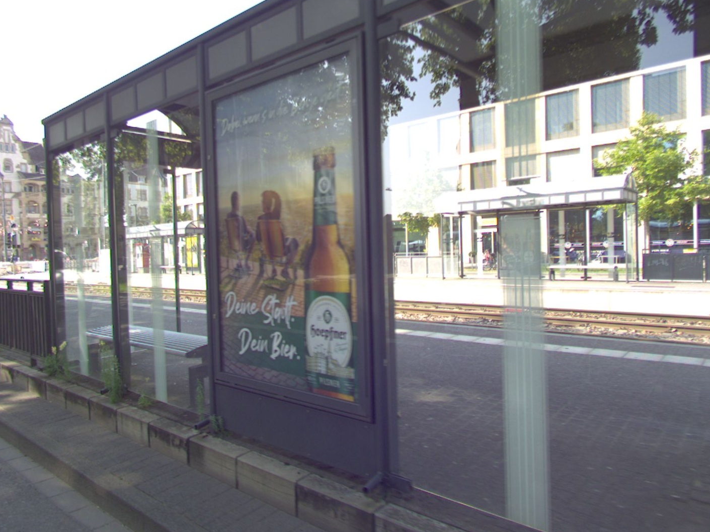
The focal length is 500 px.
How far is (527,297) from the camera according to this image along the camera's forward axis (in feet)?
6.52

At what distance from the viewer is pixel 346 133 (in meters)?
2.53

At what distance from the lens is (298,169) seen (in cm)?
273

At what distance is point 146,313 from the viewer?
9615 mm

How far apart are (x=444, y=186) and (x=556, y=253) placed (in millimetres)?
546

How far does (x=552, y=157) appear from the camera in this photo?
186 cm

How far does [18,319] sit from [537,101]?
5.97m

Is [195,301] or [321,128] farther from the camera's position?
[195,301]

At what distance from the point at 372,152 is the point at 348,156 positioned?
16 centimetres

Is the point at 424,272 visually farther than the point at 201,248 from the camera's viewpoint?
No

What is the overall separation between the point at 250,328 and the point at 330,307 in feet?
21.4

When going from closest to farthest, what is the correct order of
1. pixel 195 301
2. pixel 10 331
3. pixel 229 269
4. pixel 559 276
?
1. pixel 559 276
2. pixel 229 269
3. pixel 10 331
4. pixel 195 301

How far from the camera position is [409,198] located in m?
2.16

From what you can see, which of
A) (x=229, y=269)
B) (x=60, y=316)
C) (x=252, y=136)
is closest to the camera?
(x=252, y=136)

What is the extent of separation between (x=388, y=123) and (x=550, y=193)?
802 millimetres

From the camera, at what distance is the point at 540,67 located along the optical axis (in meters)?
1.82

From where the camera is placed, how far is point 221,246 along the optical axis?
314 centimetres

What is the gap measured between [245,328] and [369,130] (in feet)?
17.5

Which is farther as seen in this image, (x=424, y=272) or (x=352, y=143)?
(x=352, y=143)

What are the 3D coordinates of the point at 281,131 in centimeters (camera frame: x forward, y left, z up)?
(276, 41, 73)

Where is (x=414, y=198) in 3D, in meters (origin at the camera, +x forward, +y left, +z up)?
(2.26, -0.27, 0.29)

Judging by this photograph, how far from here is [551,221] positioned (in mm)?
1955

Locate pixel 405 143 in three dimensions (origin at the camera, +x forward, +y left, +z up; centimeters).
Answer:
(228, -23, 54)
